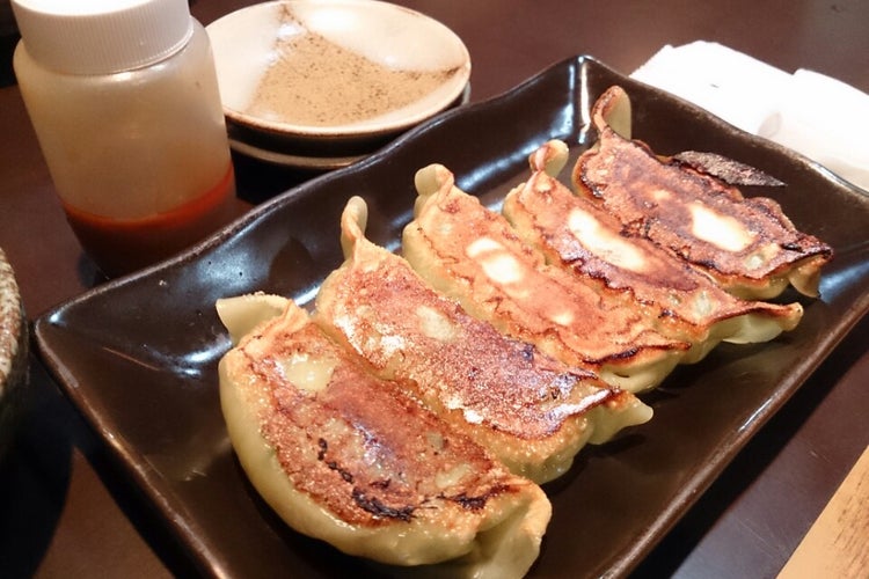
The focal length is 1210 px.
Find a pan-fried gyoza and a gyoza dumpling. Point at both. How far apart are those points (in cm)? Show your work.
Pan-fried gyoza: at (528, 290), depth ≈ 31.0 cm
Gyoza dumpling: at (465, 361), depth ≈ 28.9 cm
Gap across the image ≈ 2.4 cm
Depth gap = 31.0 - 28.9 = 2.1 cm
Total distance = √(gap across the image² + depth gap²) = √(2.4² + 2.1²) = 3.2 cm
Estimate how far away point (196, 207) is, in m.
0.319
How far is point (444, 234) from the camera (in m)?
0.324
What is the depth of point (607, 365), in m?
0.295
